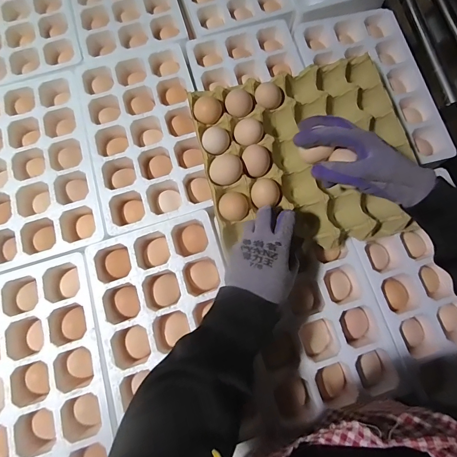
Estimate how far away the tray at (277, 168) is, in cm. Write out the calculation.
Edge pixels: (207, 182), (407, 137)
True size ≈ 30.4 cm
Size in the image = √((407 - 207)² + (182 - 137)²) = 205 px
Focal length ≈ 330 px
Distance from the camera = focal length × true size / size in the image = 330 × 30.4 / 205 = 48.9 cm
